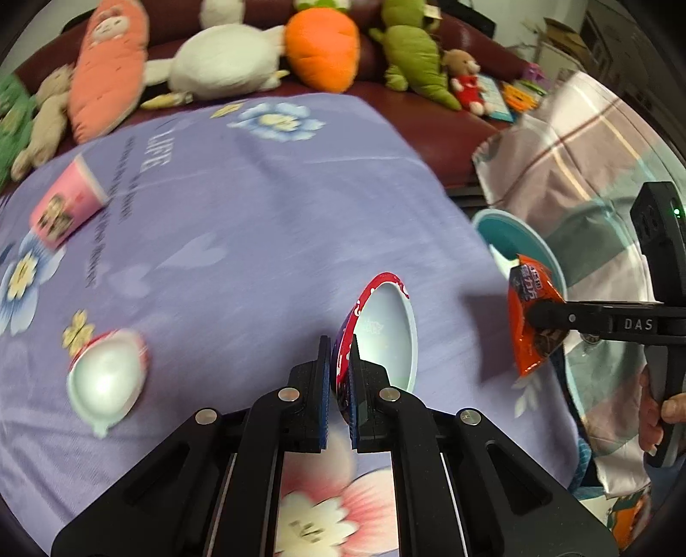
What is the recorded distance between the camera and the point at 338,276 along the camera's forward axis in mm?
204

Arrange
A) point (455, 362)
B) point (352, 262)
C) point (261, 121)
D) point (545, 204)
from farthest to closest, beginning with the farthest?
point (545, 204), point (261, 121), point (352, 262), point (455, 362)

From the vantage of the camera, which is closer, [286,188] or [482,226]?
[286,188]

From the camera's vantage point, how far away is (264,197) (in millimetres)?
239

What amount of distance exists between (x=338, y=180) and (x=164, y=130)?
0.289 m

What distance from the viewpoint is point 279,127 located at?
1.049 feet

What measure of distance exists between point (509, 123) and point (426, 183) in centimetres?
115.8

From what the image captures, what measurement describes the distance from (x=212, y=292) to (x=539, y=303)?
0.240 metres

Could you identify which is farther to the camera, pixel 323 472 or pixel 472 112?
pixel 472 112

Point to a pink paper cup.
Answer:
(64, 210)

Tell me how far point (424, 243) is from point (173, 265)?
22.5 cm

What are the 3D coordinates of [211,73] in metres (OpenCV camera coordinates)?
(-0.245, -0.405, 0.356)

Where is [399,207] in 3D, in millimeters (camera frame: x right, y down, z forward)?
(66, -74, 261)

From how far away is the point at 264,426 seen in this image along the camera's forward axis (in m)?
0.057

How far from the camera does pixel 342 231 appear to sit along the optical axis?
229mm

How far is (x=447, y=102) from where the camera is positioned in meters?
0.657

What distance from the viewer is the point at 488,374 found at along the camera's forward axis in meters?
0.178

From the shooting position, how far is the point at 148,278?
0.174 meters
